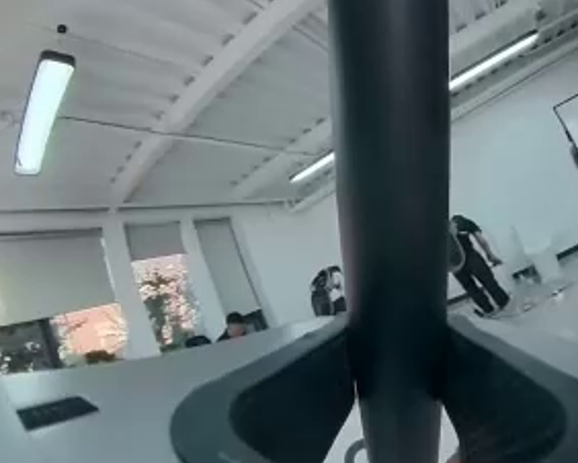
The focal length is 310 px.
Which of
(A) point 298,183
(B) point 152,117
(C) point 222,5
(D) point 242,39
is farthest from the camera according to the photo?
(A) point 298,183

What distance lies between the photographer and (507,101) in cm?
316.5

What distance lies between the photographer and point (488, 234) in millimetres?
3579

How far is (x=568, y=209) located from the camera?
9.278ft

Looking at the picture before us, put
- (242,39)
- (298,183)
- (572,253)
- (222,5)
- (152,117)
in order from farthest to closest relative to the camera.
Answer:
(298,183) > (572,253) > (152,117) > (242,39) > (222,5)

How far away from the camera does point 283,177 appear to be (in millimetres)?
4680

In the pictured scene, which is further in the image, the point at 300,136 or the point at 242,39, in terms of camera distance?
the point at 300,136

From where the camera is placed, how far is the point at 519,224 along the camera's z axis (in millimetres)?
3284

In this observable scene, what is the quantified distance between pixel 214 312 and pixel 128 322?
3.352 ft

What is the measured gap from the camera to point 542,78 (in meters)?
2.790

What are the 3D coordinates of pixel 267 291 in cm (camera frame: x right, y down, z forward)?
(-31.8, 86.5, 467.8)

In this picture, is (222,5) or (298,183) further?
(298,183)

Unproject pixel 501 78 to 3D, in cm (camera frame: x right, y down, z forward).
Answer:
(278.7, -204.5, 315.8)

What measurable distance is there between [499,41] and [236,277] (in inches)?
179.02

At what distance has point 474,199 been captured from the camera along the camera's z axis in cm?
365.3

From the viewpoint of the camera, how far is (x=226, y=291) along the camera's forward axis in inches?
171.92

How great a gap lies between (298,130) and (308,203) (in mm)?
1950

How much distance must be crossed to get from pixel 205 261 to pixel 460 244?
10.396 feet

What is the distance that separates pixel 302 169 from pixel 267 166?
0.452m

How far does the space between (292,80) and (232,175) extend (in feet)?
5.936

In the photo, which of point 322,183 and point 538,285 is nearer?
point 538,285

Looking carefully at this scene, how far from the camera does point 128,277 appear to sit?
347.2 centimetres

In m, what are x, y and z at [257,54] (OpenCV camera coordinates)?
(-0.262, -1.114, 1.853)
